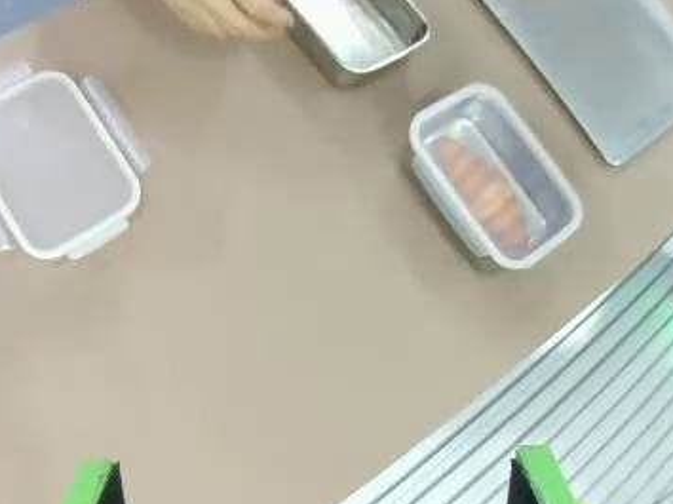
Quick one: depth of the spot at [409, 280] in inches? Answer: approx. 27.5 inches
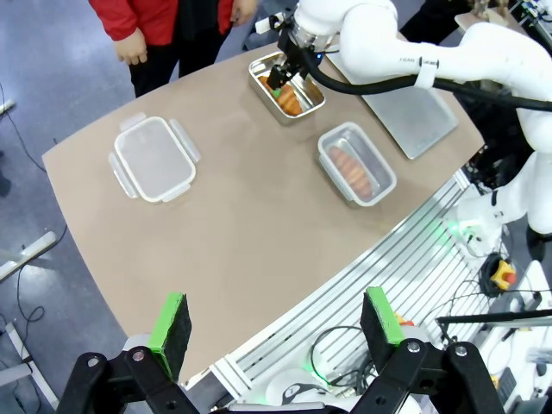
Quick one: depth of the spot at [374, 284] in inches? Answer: approx. 32.9 inches
